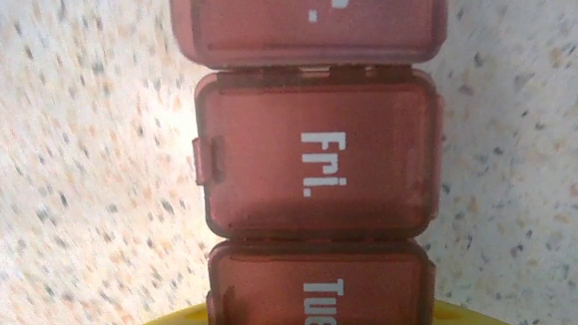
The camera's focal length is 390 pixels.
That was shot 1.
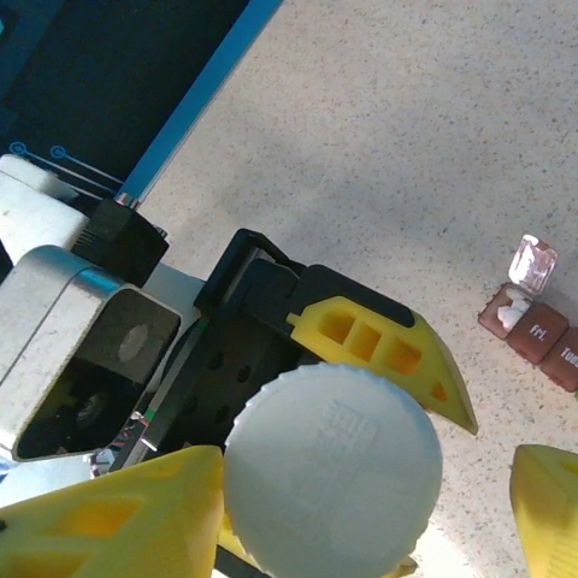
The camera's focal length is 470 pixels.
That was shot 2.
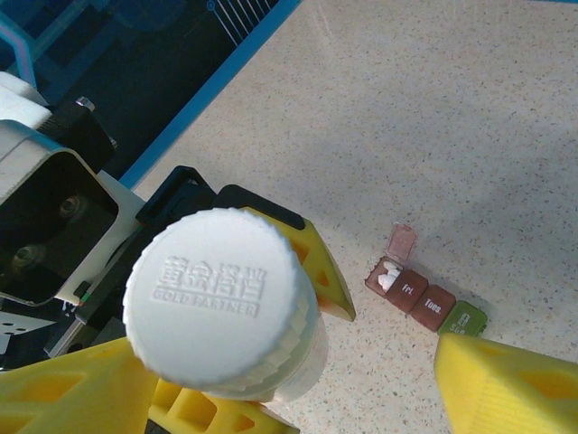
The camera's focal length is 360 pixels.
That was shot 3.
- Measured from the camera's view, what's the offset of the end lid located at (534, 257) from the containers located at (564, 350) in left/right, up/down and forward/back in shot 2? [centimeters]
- Left: 1.8 cm / up: 6.2 cm / forward: 0.6 cm
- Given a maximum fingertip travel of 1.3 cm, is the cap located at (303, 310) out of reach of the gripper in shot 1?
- Yes
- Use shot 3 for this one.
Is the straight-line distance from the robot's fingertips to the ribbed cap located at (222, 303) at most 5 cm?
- Yes
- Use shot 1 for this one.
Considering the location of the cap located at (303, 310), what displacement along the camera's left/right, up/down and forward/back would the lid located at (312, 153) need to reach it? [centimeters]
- Left: 0.2 cm / down: 2.7 cm / forward: 0.6 cm
